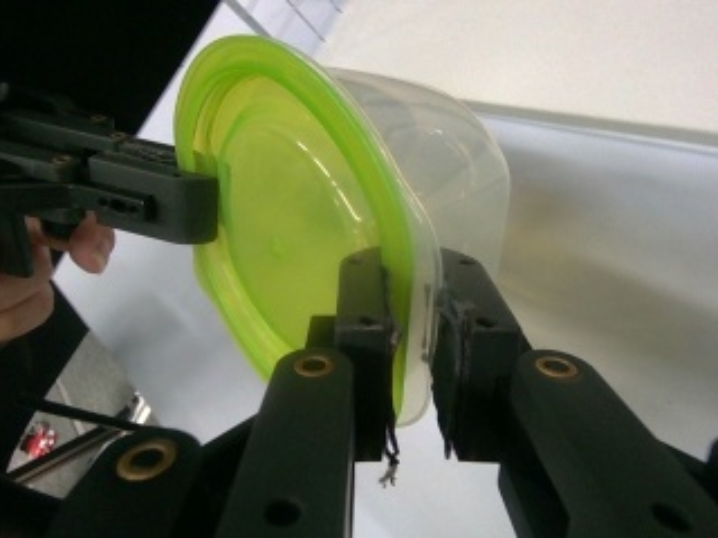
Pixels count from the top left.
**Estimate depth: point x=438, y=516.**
From the viewpoint of this photo, point x=438, y=516 is 19.7 centimetres away.

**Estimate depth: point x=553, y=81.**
From the viewpoint of this photo, point x=553, y=81 is 22.5 centimetres away.

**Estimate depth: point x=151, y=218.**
From the viewpoint of this photo, point x=151, y=218 is 15.6 centimetres away.

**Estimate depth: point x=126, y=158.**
From the viewpoint of this photo, point x=126, y=158 is 15.6 centimetres away.

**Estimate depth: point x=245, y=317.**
From the viewpoint of this photo, point x=245, y=317 is 16.8 centimetres away.

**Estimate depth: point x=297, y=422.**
From the viewpoint of this photo, point x=297, y=422 is 6.0 centimetres away.

